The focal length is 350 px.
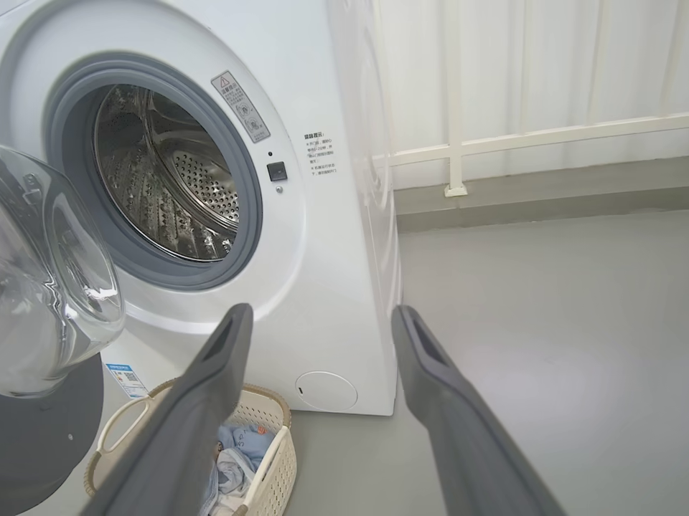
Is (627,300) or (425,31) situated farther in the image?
(425,31)

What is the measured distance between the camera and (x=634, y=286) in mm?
815

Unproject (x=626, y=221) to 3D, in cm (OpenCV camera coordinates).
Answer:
(79.7, -10.3, 105.0)

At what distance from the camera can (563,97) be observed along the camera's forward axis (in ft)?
3.526

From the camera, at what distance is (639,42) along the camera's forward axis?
38.19 inches

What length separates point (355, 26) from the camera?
416mm

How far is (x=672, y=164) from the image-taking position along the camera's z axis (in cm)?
115.4

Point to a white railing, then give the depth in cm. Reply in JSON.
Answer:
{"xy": [571, 133], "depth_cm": 108.8}

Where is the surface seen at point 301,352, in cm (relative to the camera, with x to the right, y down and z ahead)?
(-6.8, 15.1, 55.2)

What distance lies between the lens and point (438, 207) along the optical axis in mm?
1167

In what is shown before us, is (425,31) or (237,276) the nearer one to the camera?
(237,276)

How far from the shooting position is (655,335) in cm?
68.9

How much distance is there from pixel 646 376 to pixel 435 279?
0.465 meters

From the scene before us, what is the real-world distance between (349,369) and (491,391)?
0.886 feet

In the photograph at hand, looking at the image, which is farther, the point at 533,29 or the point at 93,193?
the point at 533,29

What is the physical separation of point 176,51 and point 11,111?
280 mm

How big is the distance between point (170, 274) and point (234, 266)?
13.2 cm

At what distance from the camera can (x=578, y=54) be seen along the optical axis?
1.011 meters
